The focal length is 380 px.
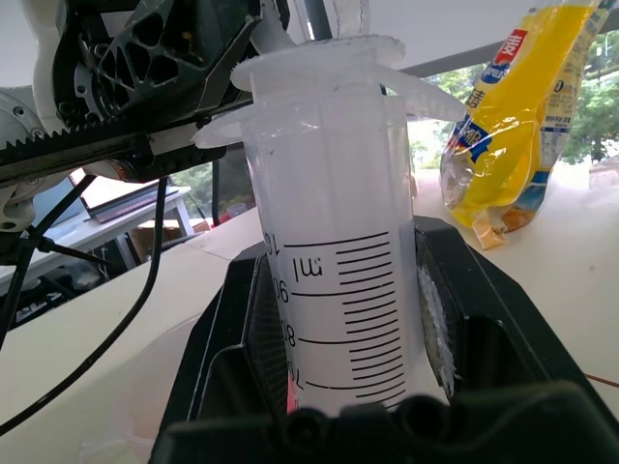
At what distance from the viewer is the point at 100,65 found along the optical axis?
10.1 centimetres

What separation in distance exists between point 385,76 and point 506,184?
33.8 cm

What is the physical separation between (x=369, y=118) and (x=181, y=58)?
4.3 centimetres

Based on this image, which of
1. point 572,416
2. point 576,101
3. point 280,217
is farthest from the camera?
point 576,101

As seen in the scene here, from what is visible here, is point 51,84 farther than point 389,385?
Yes

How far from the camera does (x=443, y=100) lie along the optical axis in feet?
0.252

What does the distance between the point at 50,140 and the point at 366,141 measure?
0.078m

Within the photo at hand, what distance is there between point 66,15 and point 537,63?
0.349 metres

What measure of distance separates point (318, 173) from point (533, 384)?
0.050 metres

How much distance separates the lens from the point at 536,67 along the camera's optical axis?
12.68 inches

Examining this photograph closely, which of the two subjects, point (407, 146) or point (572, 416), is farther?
point (407, 146)

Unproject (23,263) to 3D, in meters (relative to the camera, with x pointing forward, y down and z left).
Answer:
(0.229, 0.019, 0.169)

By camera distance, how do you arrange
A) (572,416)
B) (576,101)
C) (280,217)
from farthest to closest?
(576,101) > (280,217) > (572,416)

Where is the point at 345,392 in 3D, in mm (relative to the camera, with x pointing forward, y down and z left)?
(81, 34, -9)

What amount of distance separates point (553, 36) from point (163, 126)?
0.343 metres

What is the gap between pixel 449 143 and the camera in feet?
1.343

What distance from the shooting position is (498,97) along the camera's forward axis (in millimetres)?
350

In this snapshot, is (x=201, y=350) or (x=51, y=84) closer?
(x=201, y=350)

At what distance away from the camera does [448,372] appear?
0.069 m

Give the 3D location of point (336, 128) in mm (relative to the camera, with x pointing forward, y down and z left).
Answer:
(71, -19, -6)

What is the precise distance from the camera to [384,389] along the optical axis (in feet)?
0.268

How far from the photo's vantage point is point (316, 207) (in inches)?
2.89

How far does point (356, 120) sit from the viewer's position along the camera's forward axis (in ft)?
0.232
